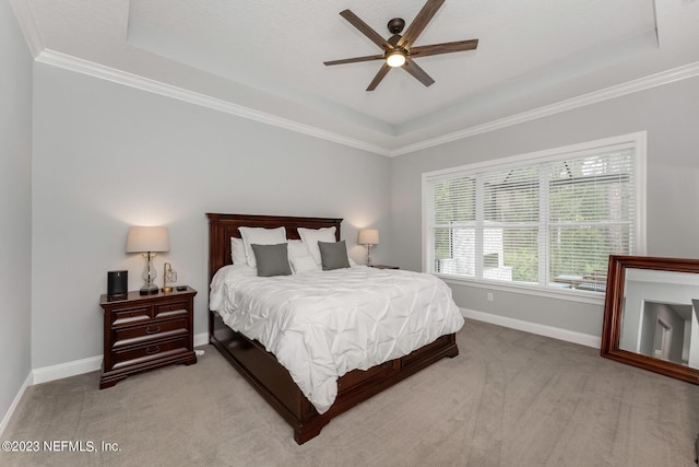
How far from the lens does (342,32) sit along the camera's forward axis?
251 centimetres

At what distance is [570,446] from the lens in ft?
5.64

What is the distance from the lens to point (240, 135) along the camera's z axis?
3.62 metres

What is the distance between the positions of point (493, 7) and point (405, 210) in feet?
10.7

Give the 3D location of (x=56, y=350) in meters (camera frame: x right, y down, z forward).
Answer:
(-2.53, 1.01, 2.52)

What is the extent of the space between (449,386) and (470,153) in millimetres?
3234

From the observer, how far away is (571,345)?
328 centimetres

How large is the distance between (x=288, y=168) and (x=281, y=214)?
0.66 meters

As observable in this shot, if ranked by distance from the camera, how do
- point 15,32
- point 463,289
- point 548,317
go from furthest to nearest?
point 463,289, point 548,317, point 15,32

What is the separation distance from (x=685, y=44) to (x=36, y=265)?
18.7 feet

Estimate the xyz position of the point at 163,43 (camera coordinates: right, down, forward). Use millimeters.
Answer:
(-1646, -1679, 2590)

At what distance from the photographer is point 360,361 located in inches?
79.4

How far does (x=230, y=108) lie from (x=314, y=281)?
7.70ft

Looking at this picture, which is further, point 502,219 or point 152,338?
point 502,219

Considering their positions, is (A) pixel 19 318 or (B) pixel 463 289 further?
(B) pixel 463 289

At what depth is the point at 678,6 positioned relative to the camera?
2.04 m

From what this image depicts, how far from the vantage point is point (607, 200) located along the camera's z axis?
3215 mm

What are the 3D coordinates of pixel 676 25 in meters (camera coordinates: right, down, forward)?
(2.48, -1.57, 2.22)

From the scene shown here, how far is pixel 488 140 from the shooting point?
4.11 meters

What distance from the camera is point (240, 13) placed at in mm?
2309

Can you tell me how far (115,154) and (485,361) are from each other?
4087 mm

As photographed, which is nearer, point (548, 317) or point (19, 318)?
point (19, 318)

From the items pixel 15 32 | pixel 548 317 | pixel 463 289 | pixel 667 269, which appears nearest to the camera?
pixel 15 32
